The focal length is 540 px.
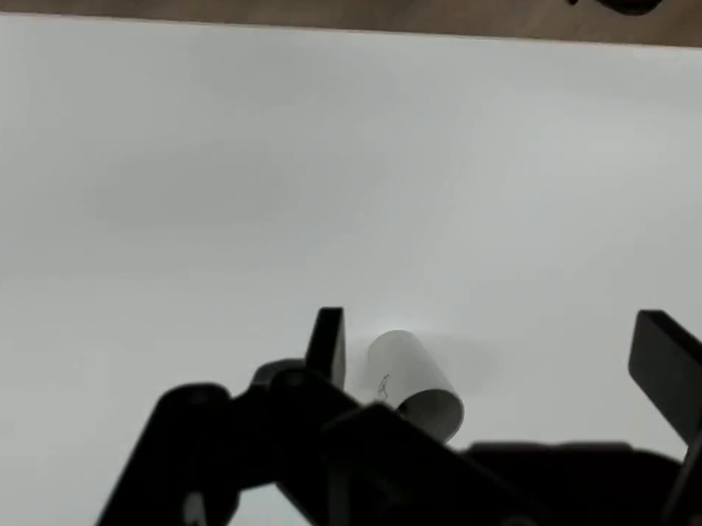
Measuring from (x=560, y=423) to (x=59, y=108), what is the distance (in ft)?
2.432

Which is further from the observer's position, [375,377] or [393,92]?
[375,377]

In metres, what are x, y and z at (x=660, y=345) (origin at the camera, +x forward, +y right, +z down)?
(0.138, 0.083, 0.022)

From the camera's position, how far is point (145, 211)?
0.539 meters

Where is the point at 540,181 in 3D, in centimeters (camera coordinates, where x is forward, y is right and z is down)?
(60.9, 22.1, -9.5)

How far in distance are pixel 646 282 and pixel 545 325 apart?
0.503 feet

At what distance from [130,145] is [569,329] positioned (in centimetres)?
57.3

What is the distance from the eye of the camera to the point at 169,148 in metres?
0.520

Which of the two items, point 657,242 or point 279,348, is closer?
point 279,348

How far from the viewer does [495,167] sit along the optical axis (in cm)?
59.2

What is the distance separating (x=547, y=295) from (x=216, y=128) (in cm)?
44.5

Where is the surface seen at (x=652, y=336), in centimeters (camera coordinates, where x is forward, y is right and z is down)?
(14.2, 8.3, 2.0)

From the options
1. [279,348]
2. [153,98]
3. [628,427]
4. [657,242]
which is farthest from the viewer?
[628,427]

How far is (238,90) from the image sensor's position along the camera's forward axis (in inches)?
20.12

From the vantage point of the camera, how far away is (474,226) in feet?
2.021

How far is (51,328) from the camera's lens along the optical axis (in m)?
0.570

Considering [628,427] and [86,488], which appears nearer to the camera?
[86,488]

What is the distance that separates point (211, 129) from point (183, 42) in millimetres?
78

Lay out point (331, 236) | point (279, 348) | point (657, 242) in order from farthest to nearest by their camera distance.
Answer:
1. point (657, 242)
2. point (279, 348)
3. point (331, 236)

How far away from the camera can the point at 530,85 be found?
1.841 ft

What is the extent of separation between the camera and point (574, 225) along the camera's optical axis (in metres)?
0.642

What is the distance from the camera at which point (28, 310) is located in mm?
558

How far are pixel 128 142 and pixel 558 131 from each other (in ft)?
1.461
